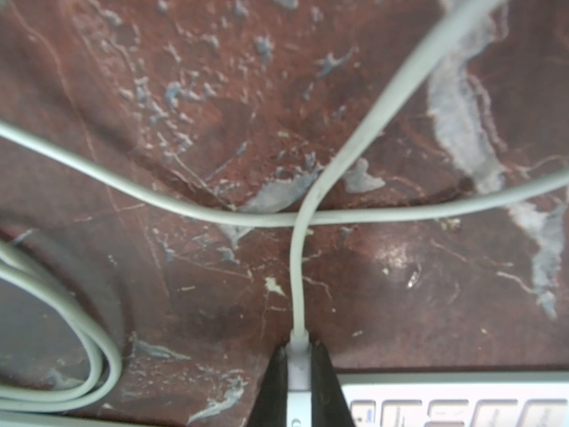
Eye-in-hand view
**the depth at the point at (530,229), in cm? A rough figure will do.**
7

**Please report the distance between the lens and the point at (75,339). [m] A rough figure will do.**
0.10

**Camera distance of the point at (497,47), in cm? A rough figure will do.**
6

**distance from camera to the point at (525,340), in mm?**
87

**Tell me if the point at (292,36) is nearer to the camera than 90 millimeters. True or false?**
True

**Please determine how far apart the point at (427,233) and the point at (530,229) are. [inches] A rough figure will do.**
1

